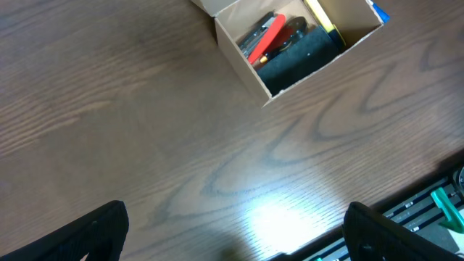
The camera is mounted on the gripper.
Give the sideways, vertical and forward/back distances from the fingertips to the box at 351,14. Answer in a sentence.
Getting the fingertips onto the box at 351,14 requires moving 17.5 centimeters to the right, 7.5 centimeters up and 31.6 centimeters forward.
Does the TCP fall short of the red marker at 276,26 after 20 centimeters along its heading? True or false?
True.
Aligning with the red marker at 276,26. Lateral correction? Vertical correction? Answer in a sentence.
To line the gripper up with the red marker at 276,26, it should move 7.1 centimeters to the right and 5.6 centimeters up.
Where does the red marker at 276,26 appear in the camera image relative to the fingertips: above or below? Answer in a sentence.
In the camera image, the red marker at 276,26 is above the fingertips.
